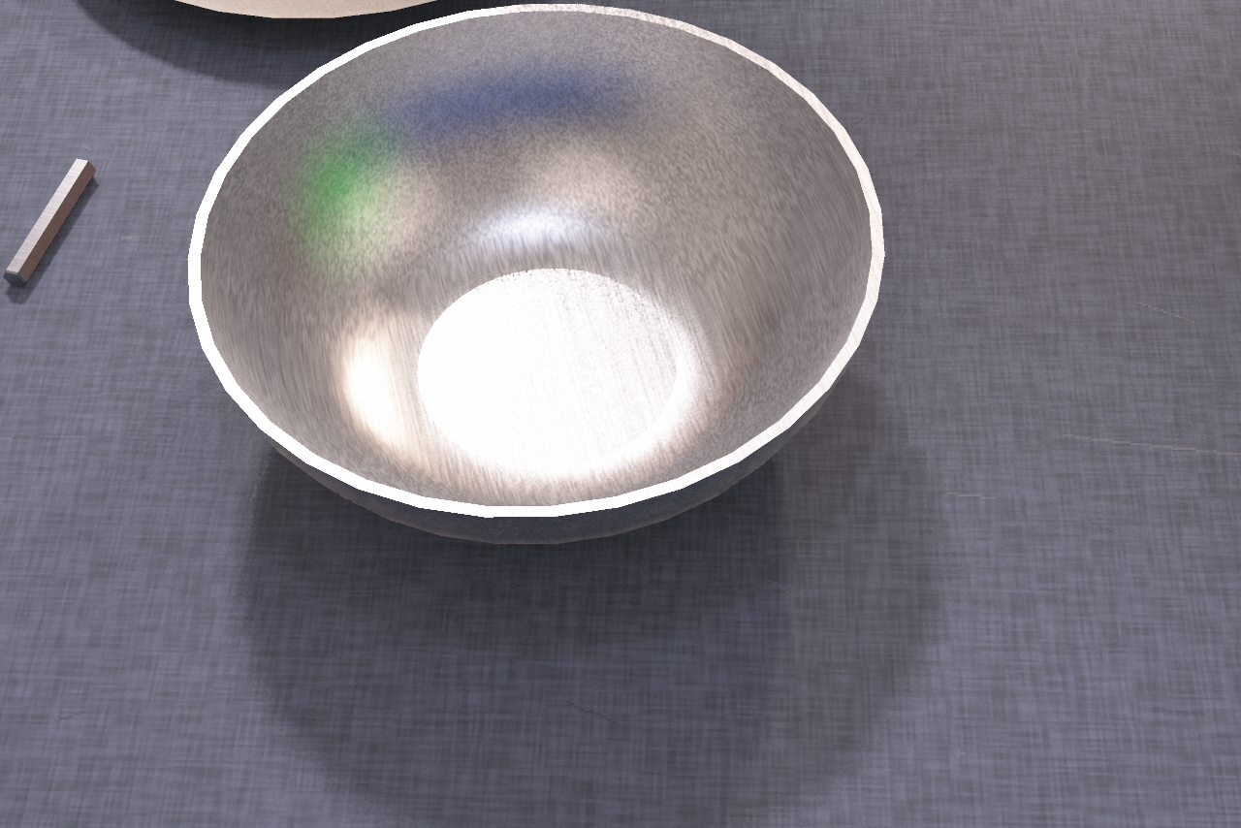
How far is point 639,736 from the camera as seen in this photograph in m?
0.497

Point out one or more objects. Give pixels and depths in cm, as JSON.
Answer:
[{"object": "bowl", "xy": [536, 270], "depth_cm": 58.4}]

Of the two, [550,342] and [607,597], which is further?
[550,342]

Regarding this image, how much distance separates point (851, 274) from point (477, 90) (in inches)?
4.90

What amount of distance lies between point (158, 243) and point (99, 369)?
0.047 m

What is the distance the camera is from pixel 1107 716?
497mm

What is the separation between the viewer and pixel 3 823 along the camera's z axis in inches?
19.22

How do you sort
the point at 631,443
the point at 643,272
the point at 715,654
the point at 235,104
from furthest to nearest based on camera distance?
the point at 235,104, the point at 643,272, the point at 631,443, the point at 715,654

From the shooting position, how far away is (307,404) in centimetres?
53.7

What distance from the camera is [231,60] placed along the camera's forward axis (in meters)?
0.647

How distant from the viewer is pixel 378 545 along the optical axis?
1.750ft

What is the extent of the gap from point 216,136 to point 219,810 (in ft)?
0.734

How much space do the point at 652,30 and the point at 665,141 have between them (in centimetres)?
3.1

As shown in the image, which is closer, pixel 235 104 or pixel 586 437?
pixel 586 437

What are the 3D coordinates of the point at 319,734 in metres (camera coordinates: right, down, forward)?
(-0.071, 0.076, 0.500)

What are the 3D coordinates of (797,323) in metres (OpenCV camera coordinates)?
(0.046, -0.023, 0.547)

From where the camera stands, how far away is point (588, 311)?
57.4 centimetres

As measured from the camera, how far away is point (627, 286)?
22.81 inches
